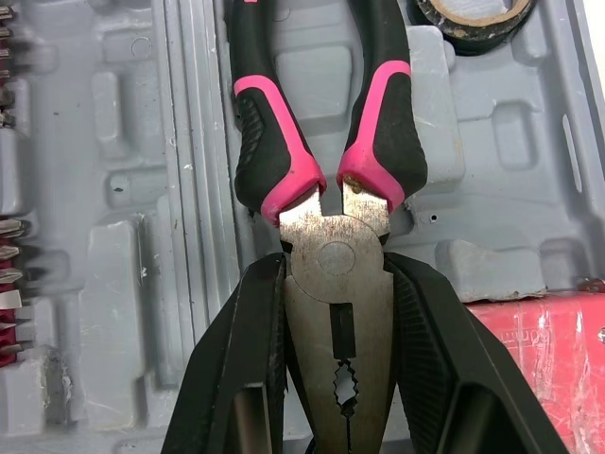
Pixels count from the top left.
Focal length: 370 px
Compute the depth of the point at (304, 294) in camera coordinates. Looks like 8.4 cm.
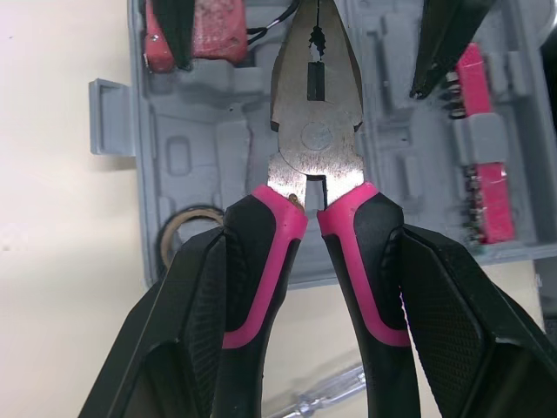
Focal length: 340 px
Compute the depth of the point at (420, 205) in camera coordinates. Looks like 19.9 cm.
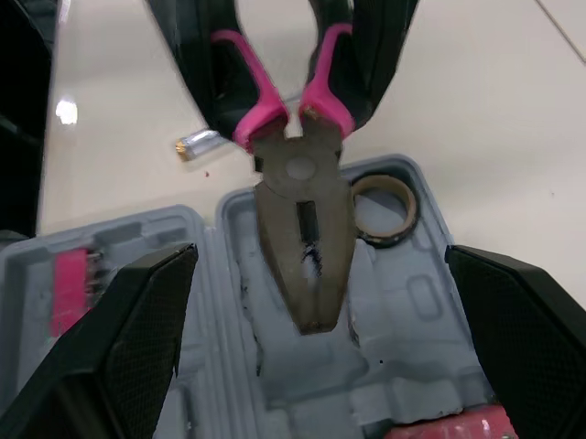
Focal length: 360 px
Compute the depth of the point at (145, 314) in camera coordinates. Looks like 6.7 cm.
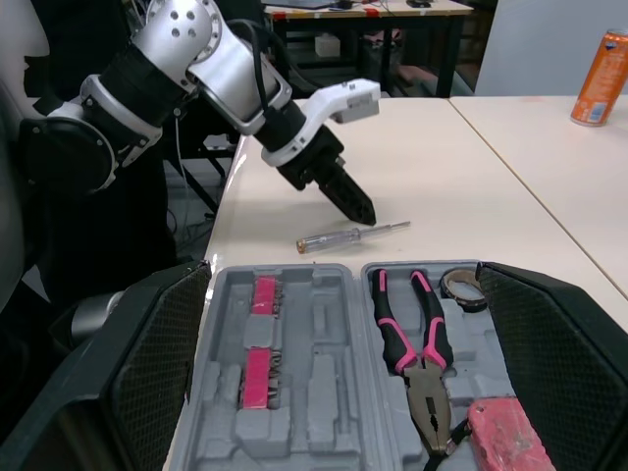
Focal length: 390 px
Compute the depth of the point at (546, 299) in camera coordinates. Looks like 7.3 cm.
